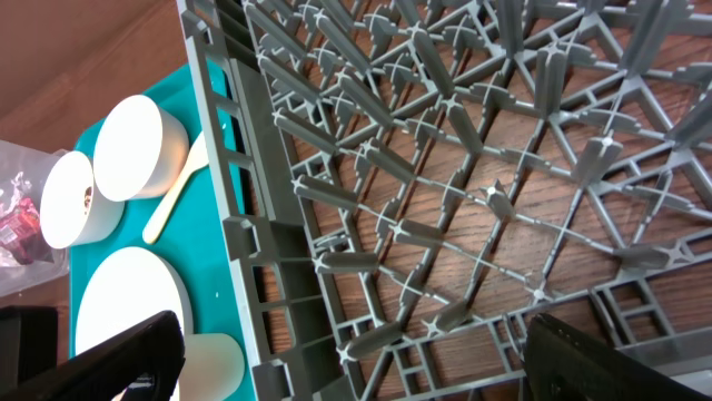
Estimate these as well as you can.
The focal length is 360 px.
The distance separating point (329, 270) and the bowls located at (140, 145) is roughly 29.3cm.
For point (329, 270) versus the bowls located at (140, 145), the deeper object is the bowls located at (140, 145).
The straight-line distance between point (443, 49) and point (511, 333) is 21.7cm.
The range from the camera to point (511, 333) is 22.0cm.
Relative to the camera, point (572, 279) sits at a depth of 23.0cm.
